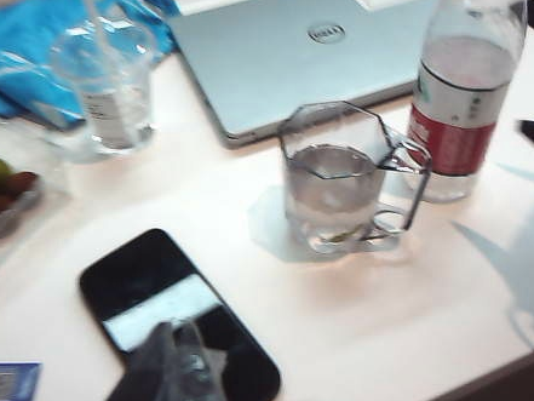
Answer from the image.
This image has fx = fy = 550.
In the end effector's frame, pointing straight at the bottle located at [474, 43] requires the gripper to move down.
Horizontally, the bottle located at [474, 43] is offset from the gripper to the right.
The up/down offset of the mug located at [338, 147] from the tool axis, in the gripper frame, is 5.7 inches down.
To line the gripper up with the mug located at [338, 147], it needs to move 3.6 inches to the right.
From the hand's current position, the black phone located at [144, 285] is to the left.
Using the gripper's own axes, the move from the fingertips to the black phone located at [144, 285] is 2.3 inches to the left, 9.1 inches down and 9.5 inches forward.
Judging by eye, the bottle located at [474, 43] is 14.4 inches from the camera.
